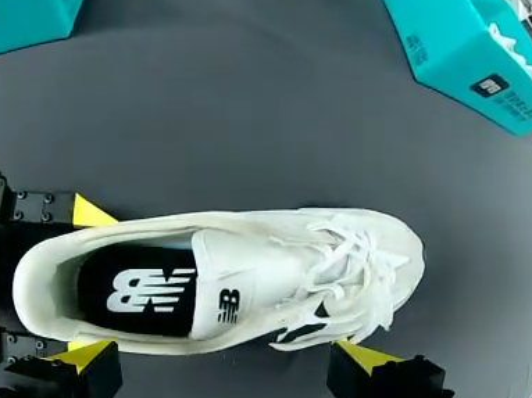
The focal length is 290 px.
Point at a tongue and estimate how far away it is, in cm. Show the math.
Position in the image: (245, 272)
Endpoints: (197, 284), (300, 286)
Size in pixels = √((300 − 197)² + (286 − 284)²) = 103 px
Actual size ≈ 6.2 cm
Depth = focal length × actual size / size in pixels = 290 × 6.2 / 103 = 17.5 cm
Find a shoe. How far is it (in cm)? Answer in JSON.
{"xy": [204, 282], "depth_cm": 16.3}
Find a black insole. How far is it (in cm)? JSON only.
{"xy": [134, 289], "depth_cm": 18.1}
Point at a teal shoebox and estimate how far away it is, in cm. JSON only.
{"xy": [436, 42], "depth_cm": 22.4}
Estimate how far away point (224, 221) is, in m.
0.158
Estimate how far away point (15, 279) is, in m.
0.098
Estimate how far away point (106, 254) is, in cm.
18.2
